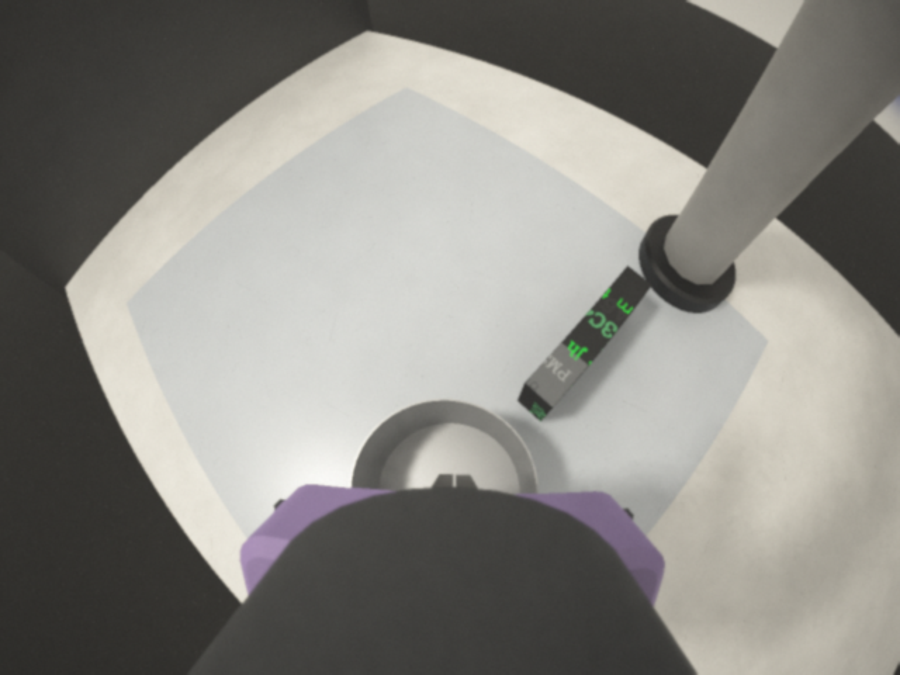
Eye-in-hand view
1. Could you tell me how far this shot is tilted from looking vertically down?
23°.
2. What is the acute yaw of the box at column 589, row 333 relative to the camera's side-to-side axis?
45°.
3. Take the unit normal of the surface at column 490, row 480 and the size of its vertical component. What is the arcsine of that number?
90°.
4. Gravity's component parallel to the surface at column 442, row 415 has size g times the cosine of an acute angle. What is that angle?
5°.
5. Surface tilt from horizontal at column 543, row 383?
0°.
